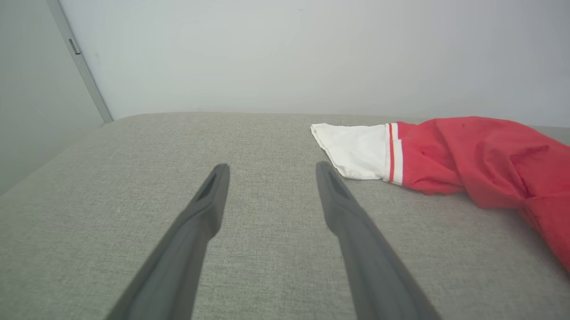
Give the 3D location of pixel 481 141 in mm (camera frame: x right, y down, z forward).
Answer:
(196, -18, 212)

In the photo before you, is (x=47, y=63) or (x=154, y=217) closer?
(x=154, y=217)

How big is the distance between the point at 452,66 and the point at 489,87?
0.120 metres

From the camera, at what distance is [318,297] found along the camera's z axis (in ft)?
0.506

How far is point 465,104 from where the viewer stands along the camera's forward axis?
21.27 inches

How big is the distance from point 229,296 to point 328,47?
505mm

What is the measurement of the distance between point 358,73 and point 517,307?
0.485 meters

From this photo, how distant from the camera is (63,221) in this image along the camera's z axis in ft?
0.671

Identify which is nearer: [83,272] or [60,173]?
[83,272]

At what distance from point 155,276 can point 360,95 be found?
57.2 cm

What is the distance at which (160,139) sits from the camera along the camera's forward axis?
0.326 m

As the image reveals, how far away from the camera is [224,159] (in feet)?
0.907

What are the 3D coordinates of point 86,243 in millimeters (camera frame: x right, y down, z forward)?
(-175, 74, 186)

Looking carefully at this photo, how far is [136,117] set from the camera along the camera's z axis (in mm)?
428

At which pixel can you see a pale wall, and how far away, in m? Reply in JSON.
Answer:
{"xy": [285, 53], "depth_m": 0.502}

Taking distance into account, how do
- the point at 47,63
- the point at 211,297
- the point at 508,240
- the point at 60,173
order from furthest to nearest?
the point at 47,63 → the point at 60,173 → the point at 508,240 → the point at 211,297

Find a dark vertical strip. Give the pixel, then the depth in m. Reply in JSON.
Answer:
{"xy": [81, 62], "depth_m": 0.523}

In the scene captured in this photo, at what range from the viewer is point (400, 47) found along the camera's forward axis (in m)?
0.477

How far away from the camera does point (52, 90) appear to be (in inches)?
18.32
